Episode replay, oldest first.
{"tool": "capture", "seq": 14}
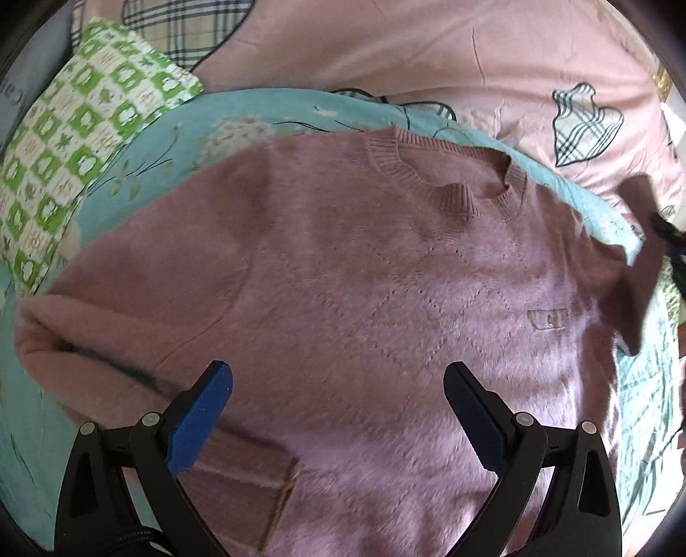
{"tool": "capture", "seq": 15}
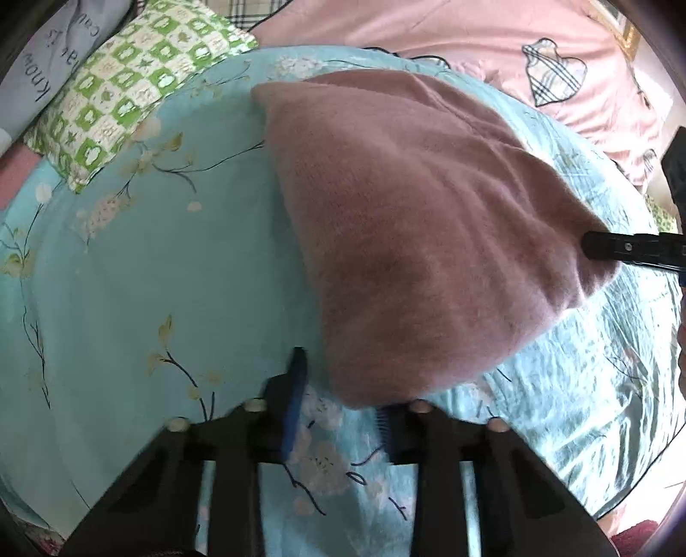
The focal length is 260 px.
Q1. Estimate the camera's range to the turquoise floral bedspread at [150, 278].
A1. 13.8 centimetres

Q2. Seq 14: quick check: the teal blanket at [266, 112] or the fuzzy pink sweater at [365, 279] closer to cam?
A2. The fuzzy pink sweater

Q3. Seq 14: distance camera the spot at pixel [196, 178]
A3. 19.5 centimetres

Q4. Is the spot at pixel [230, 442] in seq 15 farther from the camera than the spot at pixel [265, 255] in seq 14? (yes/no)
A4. No

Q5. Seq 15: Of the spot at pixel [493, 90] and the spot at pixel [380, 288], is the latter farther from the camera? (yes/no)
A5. No

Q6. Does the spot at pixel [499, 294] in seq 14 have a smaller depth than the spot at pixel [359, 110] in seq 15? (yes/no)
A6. No

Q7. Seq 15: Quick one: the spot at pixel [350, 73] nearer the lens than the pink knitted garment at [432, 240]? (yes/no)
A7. No

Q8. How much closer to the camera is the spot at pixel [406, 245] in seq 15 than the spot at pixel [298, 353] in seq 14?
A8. 5.2 centimetres

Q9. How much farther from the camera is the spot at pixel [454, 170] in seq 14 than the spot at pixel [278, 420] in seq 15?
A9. 16.6 centimetres

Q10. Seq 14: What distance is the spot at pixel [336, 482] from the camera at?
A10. 12.8 centimetres

